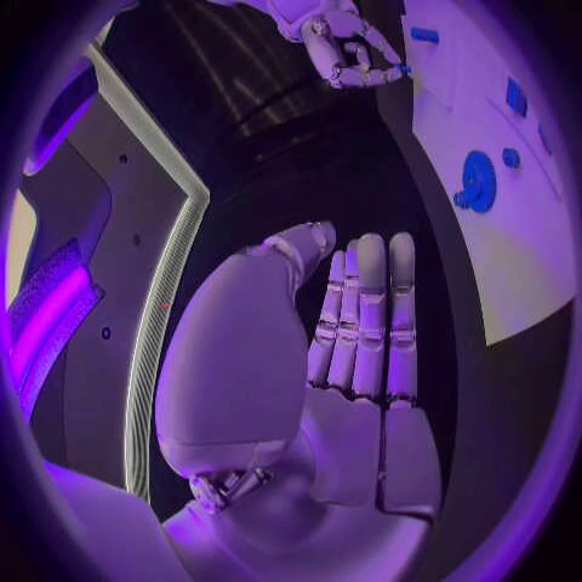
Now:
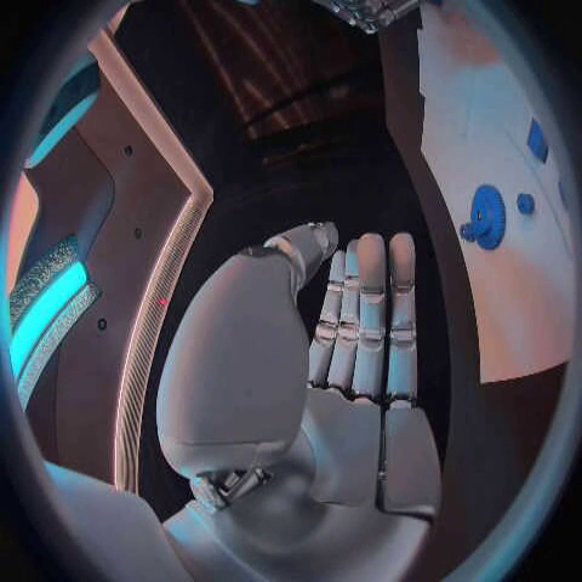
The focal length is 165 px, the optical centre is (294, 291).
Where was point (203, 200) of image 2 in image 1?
[199, 202]
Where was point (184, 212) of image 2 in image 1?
[182, 215]
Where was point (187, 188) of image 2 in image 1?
[183, 191]
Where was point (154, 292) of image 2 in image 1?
[156, 295]
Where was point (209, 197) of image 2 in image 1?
[205, 198]
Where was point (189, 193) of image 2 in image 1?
[186, 196]
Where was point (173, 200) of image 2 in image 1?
[171, 204]
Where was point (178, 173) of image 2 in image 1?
[174, 178]
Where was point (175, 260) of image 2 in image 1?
[175, 263]
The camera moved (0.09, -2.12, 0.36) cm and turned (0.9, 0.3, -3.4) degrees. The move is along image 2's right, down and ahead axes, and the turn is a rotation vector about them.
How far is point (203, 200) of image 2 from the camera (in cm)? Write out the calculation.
Same point in image 1: (199, 202)
Lens distortion: too large to triangulate
Depth ≈ 144.1 cm
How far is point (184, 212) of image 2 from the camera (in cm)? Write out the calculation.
Same point in image 1: (182, 215)
Lens distortion: too large to triangulate
Depth ≈ 129.8 cm
